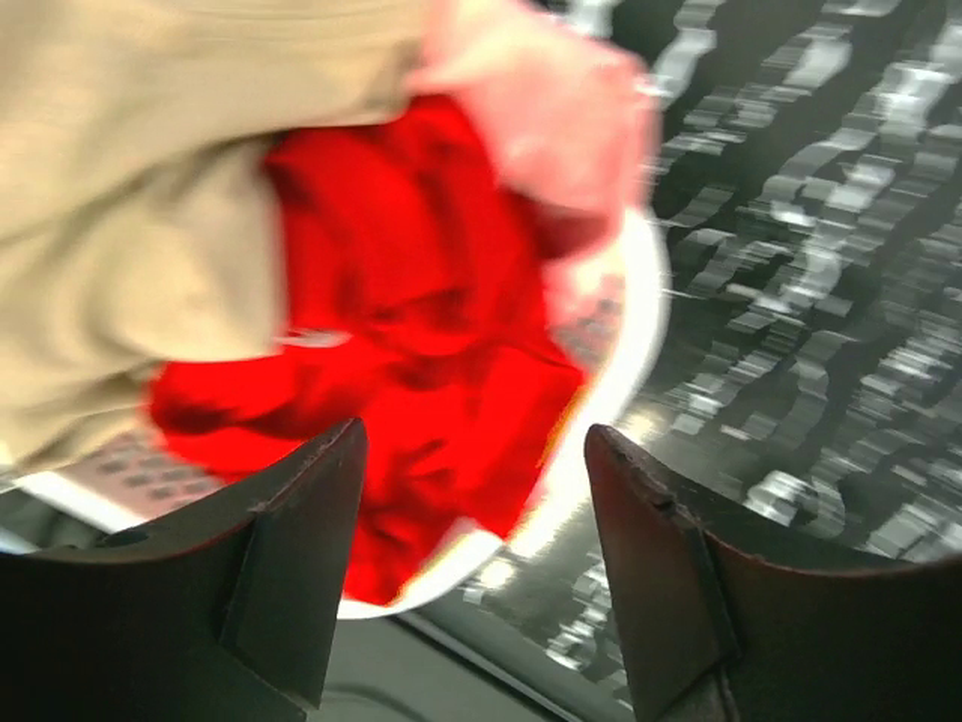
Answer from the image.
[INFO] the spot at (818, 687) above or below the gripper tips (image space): below
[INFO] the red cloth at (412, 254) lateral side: left
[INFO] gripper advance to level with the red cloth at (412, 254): 0.08 m
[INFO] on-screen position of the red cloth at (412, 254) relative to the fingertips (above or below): above
